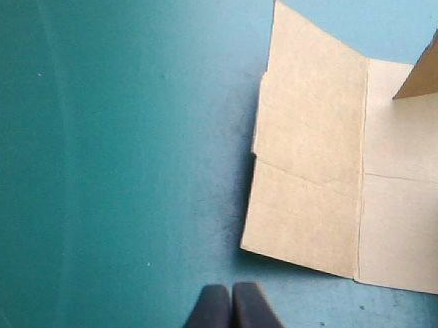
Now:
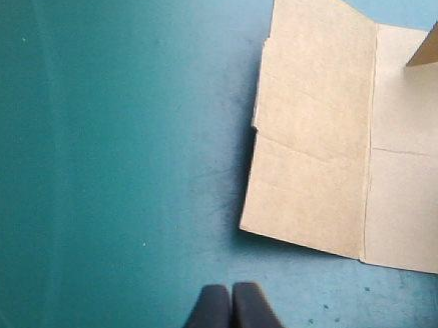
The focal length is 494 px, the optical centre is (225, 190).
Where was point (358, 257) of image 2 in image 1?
[352, 277]
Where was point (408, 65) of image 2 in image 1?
[396, 97]
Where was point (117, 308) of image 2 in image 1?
[123, 325]
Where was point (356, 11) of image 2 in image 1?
[347, 47]
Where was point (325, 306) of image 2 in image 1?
[321, 323]
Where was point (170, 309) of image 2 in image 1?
[173, 326]
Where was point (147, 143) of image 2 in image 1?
[153, 168]
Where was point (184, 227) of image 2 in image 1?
[187, 247]
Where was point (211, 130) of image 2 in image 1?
[213, 156]
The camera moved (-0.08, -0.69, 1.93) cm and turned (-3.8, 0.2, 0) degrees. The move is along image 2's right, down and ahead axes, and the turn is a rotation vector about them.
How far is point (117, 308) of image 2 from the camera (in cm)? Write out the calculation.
In image 1: (123, 325)
Lens distortion: small
Without the rotation = (123, 325) rotated by (3.8, -0.2, 0) degrees = (123, 290)
Parallax in y = 290 - 308 = -18 px
Pixels from centre = 290 - 190 = 100 px
Depth = (focal length · move down - pixels from centre · move ahead) / parallax = (494 · (-0.69) - 100 · 1.93) / (-18) = (-340.86 - 193) / (-18) = -533.86 / (-18) = 29.7 cm
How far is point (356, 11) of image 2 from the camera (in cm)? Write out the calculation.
In image 1: (347, 47)
Lens distortion: small
Without the rotation = (347, 47) rotated by (3.8, -0.2, 0) degrees = (348, 11)
Parallax in x = 348 - 356 = -8 px, too small to triangulate
Depth ≈ 35.5 cm
